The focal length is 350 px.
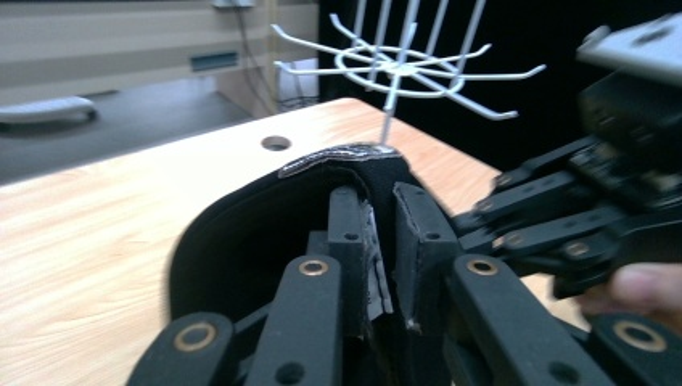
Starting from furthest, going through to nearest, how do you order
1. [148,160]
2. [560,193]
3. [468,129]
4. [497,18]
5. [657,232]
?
[468,129]
[497,18]
[148,160]
[560,193]
[657,232]

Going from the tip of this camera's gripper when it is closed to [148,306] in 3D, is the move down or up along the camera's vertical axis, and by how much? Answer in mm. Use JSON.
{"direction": "down", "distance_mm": 94}

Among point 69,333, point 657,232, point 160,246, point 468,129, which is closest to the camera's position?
point 657,232

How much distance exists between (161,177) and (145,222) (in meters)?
0.087

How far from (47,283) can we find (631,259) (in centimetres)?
42.9

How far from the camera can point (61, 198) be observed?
40.6 cm

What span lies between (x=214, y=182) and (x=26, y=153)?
142.9 centimetres

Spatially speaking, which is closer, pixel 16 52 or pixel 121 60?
pixel 16 52

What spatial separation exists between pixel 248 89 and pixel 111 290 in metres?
1.593

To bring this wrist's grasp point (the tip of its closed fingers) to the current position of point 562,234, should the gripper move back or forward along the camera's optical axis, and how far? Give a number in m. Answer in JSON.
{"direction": "forward", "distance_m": 0.035}

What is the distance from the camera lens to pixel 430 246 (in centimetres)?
7.5

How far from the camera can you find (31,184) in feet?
1.380

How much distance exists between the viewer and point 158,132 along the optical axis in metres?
1.606

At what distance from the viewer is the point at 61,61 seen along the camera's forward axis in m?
1.112

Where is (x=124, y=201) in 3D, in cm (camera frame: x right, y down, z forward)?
(-25.8, 1.0, 41.3)

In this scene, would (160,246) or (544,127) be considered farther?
(544,127)

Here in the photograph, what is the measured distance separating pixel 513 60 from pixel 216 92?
1.608m

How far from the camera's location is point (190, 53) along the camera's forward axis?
4.440 feet

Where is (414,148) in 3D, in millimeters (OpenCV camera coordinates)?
(123, -76, 593)

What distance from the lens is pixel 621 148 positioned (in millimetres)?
162

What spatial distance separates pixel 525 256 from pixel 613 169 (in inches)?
2.56

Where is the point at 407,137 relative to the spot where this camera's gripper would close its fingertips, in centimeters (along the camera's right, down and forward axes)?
(10.9, -10.7, 50.9)

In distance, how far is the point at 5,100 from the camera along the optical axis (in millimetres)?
1076

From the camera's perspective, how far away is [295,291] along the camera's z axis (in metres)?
0.062

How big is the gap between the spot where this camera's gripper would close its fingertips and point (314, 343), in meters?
0.065

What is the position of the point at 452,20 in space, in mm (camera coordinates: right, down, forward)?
(336, -522, 1046)

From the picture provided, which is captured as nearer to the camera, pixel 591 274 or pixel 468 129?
pixel 591 274
